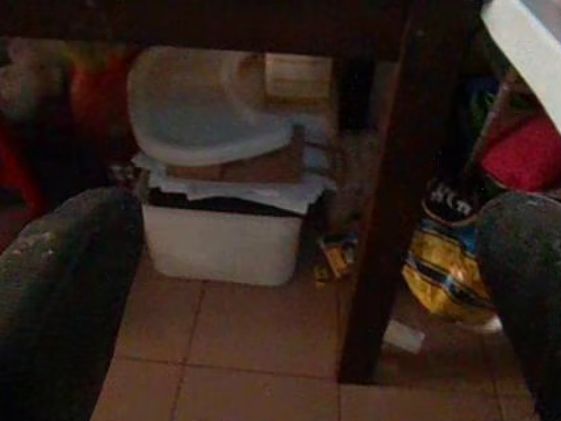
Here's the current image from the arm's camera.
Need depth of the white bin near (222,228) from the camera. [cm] 96
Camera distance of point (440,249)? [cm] 88
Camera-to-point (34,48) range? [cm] 107
